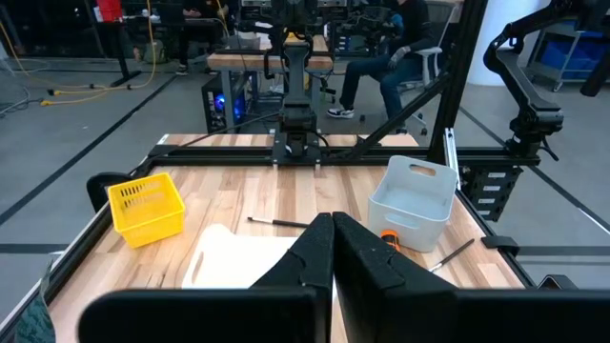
- Work out whether point (574,63) or point (209,96) is the more distant one.
- point (574,63)
- Can you tell me whether point (125,23) or point (43,226) is closer to the camera?
- point (43,226)
- Depth reading at point (167,145)?
- 2.7 ft
- Is point (196,46) further away from the camera than point (260,268)?
- yes
